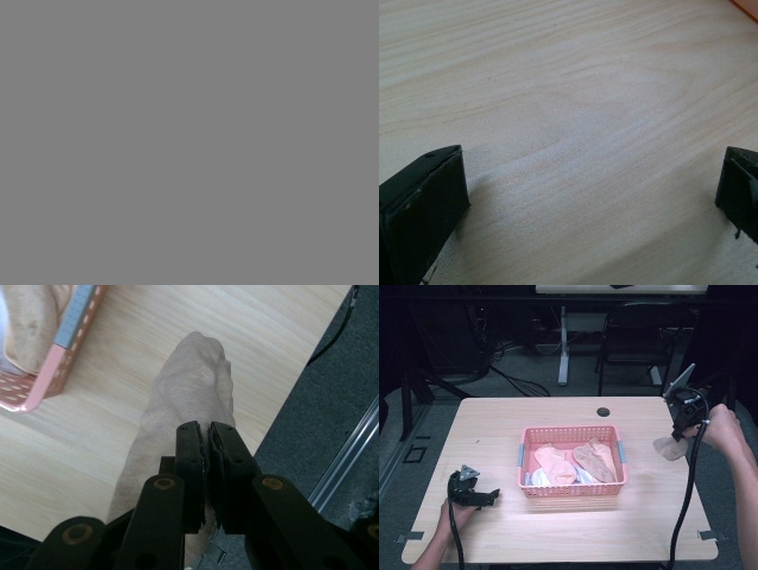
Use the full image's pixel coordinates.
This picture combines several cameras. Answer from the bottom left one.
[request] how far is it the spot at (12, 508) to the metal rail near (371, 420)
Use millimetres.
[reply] approx 1183 mm
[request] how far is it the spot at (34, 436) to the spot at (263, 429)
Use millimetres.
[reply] approx 270 mm
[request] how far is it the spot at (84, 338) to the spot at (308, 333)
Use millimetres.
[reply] approx 253 mm
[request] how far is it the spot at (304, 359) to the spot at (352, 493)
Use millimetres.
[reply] approx 1004 mm
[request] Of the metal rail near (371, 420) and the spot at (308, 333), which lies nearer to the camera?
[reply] The nearer one is the spot at (308, 333).
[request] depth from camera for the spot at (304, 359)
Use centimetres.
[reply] Maybe 30.6 cm.
